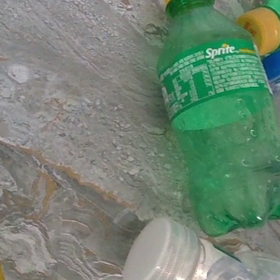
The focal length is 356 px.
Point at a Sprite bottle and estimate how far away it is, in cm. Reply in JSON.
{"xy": [227, 133], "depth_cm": 18.1}
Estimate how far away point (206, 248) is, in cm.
17.8
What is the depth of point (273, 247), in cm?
25.0
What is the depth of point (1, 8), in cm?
19.0
